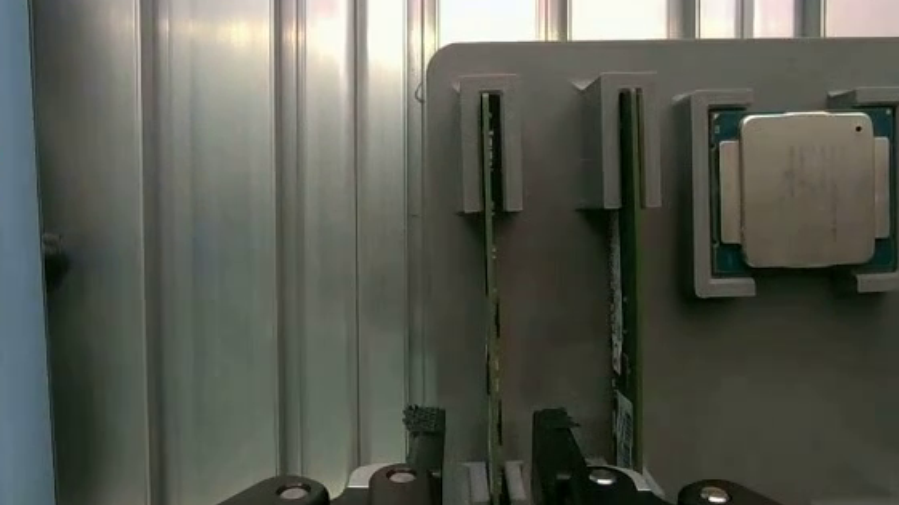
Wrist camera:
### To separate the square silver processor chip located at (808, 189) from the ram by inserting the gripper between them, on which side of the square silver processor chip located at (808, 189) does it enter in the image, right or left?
left

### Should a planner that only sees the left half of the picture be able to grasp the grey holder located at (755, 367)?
no

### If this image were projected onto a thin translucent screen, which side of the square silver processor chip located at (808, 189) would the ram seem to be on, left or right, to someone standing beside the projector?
left

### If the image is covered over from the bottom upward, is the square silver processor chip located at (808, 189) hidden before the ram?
no

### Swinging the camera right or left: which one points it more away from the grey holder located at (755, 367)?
left

